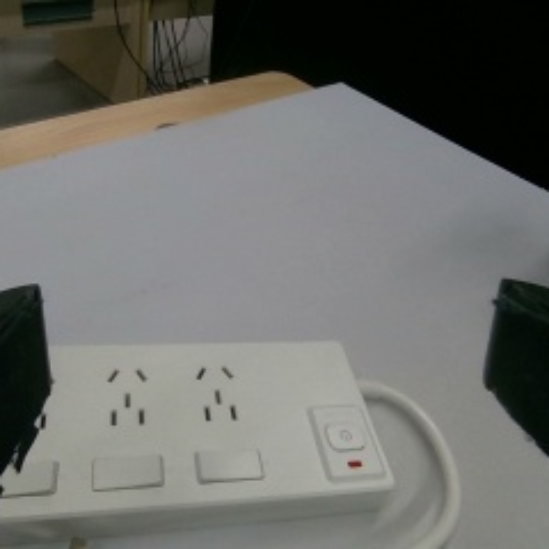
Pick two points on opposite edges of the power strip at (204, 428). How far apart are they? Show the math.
Actual size ≈ 15.9 cm
Edge pixels: (32, 446), (367, 413)
Size in the image = √((367 - 32)² + (446 - 413)²) = 337 px
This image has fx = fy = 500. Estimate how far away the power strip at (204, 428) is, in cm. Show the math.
Depth = focal length · actual size / size in the image = 500 · 15.9 / 337 = 23.6 cm
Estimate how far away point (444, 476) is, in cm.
24.5
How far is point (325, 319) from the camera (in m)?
0.328
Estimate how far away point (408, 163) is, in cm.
50.4
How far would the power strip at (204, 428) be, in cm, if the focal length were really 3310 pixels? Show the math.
Depth = focal length · actual size / size in the image = 3310 · 15.9 / 337 = 156.2 cm
